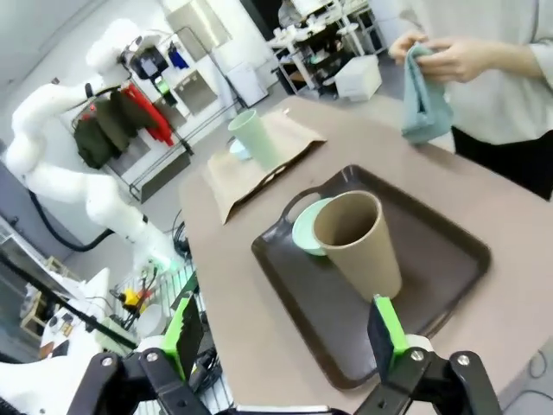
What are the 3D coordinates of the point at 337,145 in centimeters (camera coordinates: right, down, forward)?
(14.5, -17.7, 78.1)

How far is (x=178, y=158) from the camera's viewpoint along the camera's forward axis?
4.260 m

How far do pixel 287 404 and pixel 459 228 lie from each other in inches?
14.28

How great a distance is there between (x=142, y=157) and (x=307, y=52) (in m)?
2.624

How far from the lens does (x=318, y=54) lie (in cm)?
289.8

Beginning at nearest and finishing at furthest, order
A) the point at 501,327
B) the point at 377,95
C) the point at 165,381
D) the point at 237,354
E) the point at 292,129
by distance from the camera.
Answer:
the point at 165,381 < the point at 501,327 < the point at 237,354 < the point at 292,129 < the point at 377,95

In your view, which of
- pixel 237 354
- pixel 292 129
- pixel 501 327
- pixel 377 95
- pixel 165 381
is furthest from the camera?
pixel 377 95

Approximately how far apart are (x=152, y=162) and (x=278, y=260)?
4.052 meters

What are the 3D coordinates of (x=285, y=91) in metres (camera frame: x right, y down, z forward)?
(0.065, -1.630, 3.919)

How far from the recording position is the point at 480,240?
38.2 cm

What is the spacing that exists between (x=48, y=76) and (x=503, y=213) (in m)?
4.464

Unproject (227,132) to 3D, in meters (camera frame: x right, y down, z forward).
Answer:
(-0.680, -1.054, 3.893)

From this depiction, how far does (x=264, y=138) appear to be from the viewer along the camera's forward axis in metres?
0.826

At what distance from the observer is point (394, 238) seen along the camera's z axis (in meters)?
0.500

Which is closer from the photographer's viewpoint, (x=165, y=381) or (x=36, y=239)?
(x=165, y=381)

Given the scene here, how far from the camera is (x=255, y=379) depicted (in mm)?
457

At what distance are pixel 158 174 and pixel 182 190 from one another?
3.514m

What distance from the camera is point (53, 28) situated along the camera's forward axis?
91.70 inches

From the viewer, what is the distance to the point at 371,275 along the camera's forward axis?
0.375m

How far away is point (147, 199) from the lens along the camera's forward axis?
12.892ft

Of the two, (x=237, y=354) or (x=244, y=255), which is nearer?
(x=237, y=354)

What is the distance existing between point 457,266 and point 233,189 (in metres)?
0.625
